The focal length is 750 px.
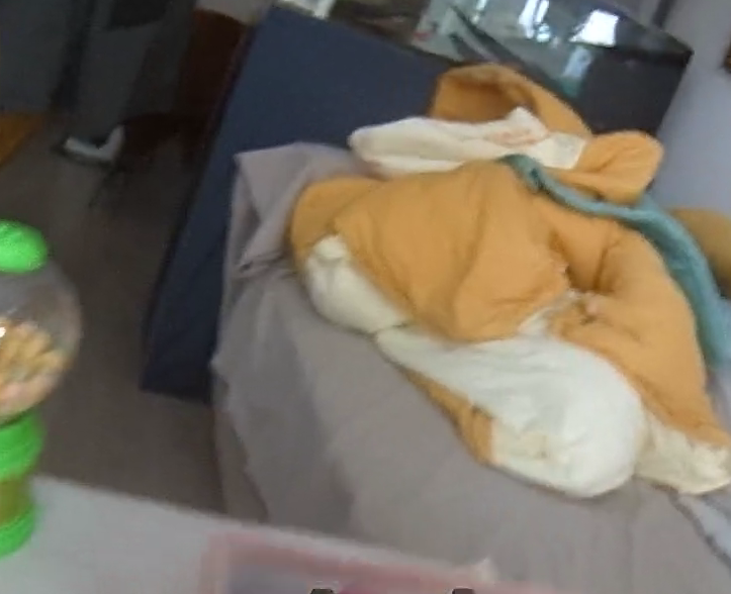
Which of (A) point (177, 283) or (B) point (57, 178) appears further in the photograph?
(B) point (57, 178)

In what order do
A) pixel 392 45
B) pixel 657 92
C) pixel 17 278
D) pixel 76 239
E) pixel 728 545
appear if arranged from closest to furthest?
pixel 17 278
pixel 728 545
pixel 392 45
pixel 657 92
pixel 76 239

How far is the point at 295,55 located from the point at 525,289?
0.772m

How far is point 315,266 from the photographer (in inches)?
43.96

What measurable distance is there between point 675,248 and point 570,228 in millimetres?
179

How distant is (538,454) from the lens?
2.663ft

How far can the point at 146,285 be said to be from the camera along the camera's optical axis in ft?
7.432

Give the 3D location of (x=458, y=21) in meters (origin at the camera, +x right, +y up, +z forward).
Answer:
(0.209, 0.648, 1.673)

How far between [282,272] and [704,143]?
41.46 inches

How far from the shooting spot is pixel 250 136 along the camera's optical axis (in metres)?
1.540

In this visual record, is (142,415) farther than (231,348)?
Yes

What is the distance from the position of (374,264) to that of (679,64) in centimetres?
117.6

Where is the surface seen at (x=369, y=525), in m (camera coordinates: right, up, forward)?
(0.003, -0.211, 0.676)

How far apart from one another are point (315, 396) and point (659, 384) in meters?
0.443

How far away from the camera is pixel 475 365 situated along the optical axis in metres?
0.929

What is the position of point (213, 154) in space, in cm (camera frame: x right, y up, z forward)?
(-31.4, 30.4, 154.3)

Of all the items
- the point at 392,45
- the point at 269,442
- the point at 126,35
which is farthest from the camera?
the point at 392,45

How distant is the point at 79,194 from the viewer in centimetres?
298.7

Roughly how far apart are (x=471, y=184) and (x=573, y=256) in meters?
0.210

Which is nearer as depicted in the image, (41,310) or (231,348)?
(41,310)

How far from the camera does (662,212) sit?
122.5cm

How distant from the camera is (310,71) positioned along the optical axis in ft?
4.962

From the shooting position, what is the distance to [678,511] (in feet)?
2.894
